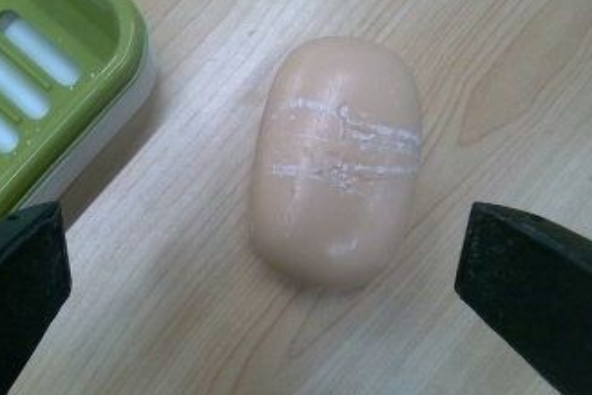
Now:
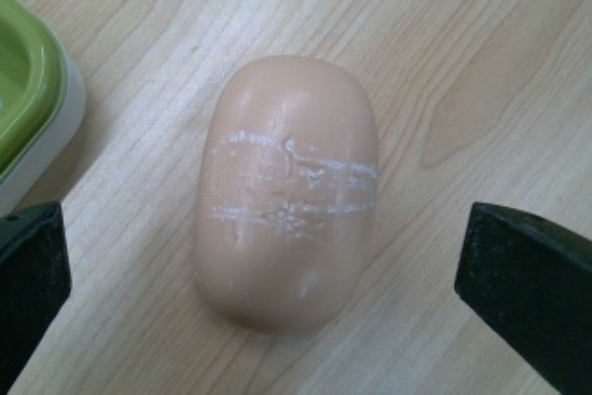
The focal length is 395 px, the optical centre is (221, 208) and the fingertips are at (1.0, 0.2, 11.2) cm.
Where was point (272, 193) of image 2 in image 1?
[327, 153]
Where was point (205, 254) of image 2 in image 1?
[264, 207]
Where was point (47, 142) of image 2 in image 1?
[120, 109]
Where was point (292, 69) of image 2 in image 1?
[345, 47]
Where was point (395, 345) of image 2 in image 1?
[433, 308]
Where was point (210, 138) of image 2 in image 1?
[270, 105]
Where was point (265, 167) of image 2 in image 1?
[321, 130]
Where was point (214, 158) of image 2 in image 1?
[274, 122]
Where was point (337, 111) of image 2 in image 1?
[387, 83]
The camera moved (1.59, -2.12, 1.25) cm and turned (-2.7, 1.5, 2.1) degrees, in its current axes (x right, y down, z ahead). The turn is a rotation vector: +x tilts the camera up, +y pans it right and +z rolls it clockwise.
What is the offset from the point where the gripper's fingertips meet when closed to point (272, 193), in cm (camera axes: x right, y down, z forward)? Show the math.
In image 1: (327, 153)
Lens distortion: small
Corrected for the turn = (327, 153) rotated by (2.7, -1.5, -2.1) degrees = (314, 131)
Parallax in y = 131 − 193 = -62 px
Pixels from centre = 131 − 208 = -77 px
Depth = (focal length × move down − pixels from centre × move ahead) ÷ parallax = (395 × (-2.12) − (-77) × 1.25) ÷ (-62) = (-837.4 − (-96.25)) ÷ (-62) = -741.15 ÷ (-62) = 12.0 cm
Right of the camera = (x − centre x) × depth ÷ focal length = (272 − 221) × 12.0 ÷ 395 = 1.5 cm
Down from the camera = (y − centre y) × depth ÷ focal length = (193 − 208) × 12.0 ÷ 395 = -0.5 cm
From the fingertips = (right, down, depth) − fingertips = (1.5, -0.5, 12.0) − (1.0, 0.2, 11.2) = (0.5, -0.7, 0.8) cm
Between the fingers? maybe
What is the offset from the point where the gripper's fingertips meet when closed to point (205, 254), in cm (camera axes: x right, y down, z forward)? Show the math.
In image 1: (264, 207)
Lens distortion: small
Corrected for the turn = (264, 207) rotated by (2.7, -1.5, -2.1) degrees = (253, 187)
Parallax in y = 187 − 254 = -67 px
Pixels from centre = 187 − 208 = -21 px
Depth = (focal length × move down − pixels from centre × move ahead) ÷ parallax = (395 × (-2.12) − (-21) × 1.25) ÷ (-67) = (-837.4 − (-26.25)) ÷ (-67) = -811.15 ÷ (-67) = 12.1 cm
Right of the camera = (x − centre x) × depth ÷ focal length = (205 − 221) × 12.1 ÷ 395 = -0.5 cm
Down from the camera = (y − centre y) × depth ÷ focal length = (254 − 208) × 12.1 ÷ 395 = 1.4 cm
From the fingertips = (right, down, depth) − fingertips = (-0.5, 1.4, 12.1) − (1.0, 0.2, 11.2) = (-1.5, 1.2, 0.9) cm
Between the fingers? maybe
